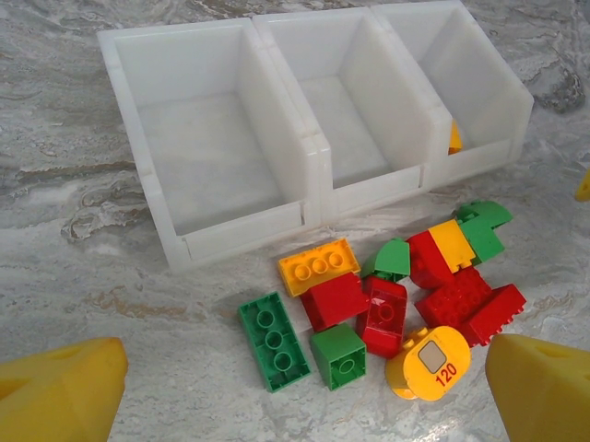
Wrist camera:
Prompt: My fingers vs the long green brick: how far apart, left to right? Report lengths in millimetres.
Response: 21 left

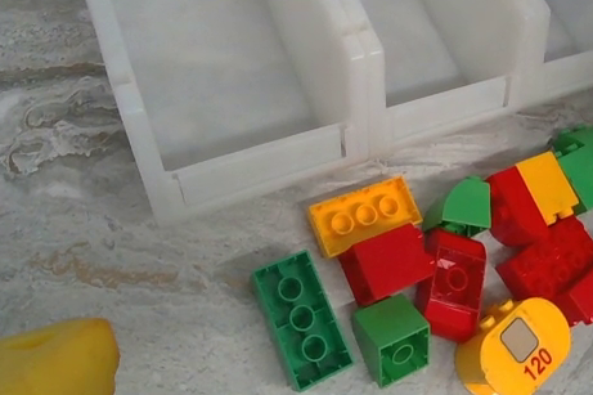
Prompt: My fingers vs the legos: how far apart, left to right? Report lengths in millimetres.
Response: 53 right

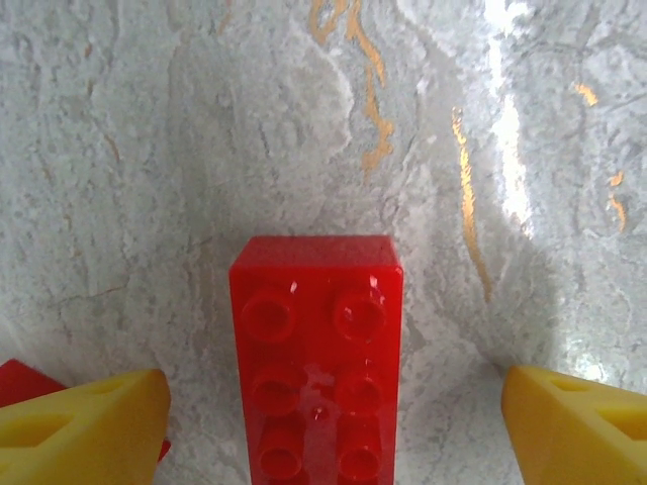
Prompt: My fingers vs the long red brick seen at (315, 354): how far apart, left to right? Report lengths in millimetres.
Response: 3 left

